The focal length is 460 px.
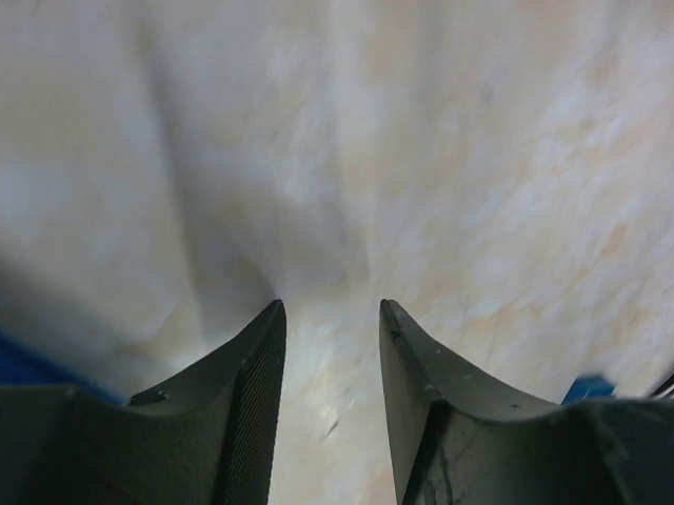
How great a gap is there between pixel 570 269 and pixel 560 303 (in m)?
0.02

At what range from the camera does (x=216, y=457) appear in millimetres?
64

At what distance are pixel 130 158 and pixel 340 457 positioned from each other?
0.524 ft

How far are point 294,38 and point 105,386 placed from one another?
0.11 metres

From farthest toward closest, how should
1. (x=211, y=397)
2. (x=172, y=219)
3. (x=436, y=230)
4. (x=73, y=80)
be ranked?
(x=436, y=230)
(x=172, y=219)
(x=73, y=80)
(x=211, y=397)

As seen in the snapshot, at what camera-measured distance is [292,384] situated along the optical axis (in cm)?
17.1

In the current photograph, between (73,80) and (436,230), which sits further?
(436,230)

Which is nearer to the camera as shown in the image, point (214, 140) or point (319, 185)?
point (214, 140)

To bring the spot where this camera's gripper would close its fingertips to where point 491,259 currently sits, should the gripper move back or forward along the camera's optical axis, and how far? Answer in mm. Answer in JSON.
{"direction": "forward", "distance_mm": 41}

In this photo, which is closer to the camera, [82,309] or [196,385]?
[196,385]

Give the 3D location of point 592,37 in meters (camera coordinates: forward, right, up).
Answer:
(0.159, 0.089, 0.075)

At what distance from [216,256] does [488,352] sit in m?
0.15

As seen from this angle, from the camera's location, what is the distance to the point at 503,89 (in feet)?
0.50

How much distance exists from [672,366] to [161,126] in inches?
15.67

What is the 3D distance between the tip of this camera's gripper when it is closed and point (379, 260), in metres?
0.03

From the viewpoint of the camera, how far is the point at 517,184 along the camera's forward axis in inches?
6.93

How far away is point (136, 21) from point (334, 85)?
5.1 cm

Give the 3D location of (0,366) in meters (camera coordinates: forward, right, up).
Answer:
(0.115, -0.086, -0.029)

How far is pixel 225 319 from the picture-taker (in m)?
0.14

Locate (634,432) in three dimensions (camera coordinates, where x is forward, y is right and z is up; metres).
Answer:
(0.032, 0.021, -0.013)

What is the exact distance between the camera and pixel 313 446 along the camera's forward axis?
0.19 metres

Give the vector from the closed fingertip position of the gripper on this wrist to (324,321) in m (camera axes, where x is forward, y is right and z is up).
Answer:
(0.014, -0.003, -0.005)

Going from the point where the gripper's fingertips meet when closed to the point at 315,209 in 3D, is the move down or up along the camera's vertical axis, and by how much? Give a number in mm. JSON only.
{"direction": "up", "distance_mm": 32}

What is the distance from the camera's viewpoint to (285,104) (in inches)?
4.78

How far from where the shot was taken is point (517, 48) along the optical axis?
0.15 meters

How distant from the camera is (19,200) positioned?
0.340 ft

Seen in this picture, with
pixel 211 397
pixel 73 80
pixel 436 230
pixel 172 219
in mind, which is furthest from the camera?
pixel 436 230
